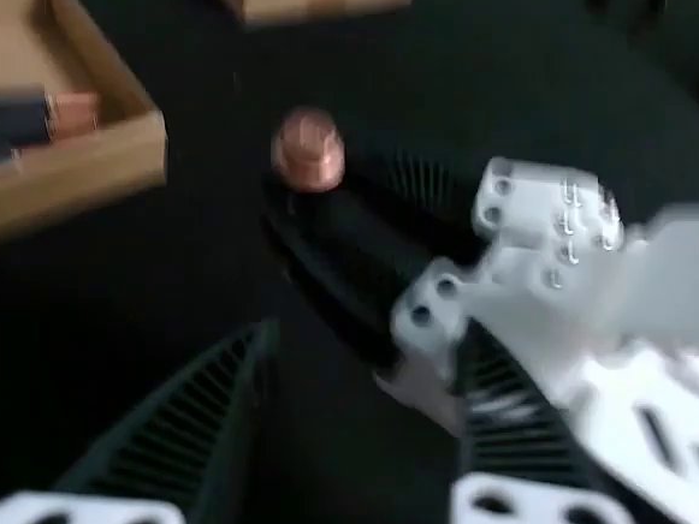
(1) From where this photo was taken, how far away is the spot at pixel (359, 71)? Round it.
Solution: About 14 in.
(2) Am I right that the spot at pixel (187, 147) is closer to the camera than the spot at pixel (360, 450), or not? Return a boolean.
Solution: False
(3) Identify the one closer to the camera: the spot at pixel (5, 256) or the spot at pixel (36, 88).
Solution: The spot at pixel (5, 256).
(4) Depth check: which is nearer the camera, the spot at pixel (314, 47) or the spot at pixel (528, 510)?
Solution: The spot at pixel (528, 510).
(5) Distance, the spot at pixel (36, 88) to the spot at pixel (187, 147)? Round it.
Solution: About 3 in.
